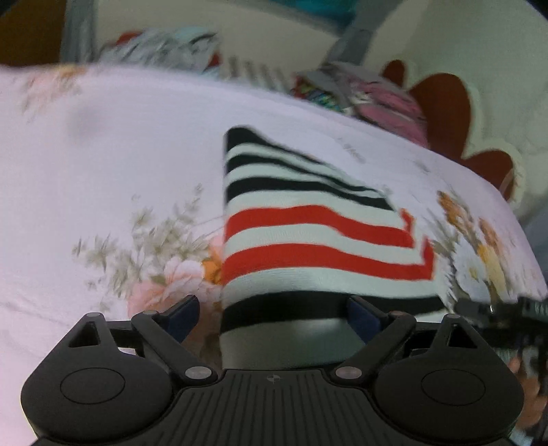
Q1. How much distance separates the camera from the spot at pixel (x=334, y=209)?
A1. 20.7 centimetres.

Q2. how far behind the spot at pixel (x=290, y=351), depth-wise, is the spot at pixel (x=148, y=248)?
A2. 5.4 centimetres.

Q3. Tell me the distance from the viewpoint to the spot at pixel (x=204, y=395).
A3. 5.2 centimetres.

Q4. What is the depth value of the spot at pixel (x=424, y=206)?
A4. 39.4 centimetres.

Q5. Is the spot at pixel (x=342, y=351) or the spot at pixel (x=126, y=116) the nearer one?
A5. The spot at pixel (x=342, y=351).

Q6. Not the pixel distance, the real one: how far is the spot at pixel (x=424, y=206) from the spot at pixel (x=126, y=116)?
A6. 48.2 centimetres.

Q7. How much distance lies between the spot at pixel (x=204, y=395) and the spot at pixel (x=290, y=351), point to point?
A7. 8.4 centimetres.

